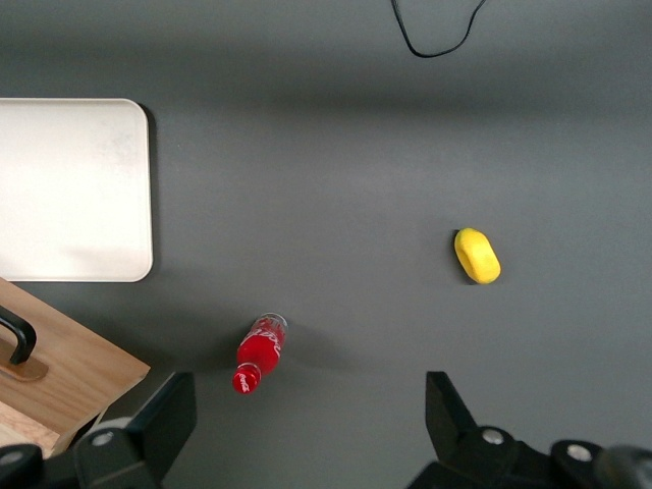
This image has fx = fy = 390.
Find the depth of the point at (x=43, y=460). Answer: 9.6 cm
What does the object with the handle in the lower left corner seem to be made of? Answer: It seems to be made of wood.
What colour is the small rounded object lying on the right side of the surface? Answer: Bright yellow
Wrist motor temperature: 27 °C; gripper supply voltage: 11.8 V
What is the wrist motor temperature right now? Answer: 27 °C
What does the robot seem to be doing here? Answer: It seems to be getting ready to pick up or move items on the grey surface, though nothing is held yet.
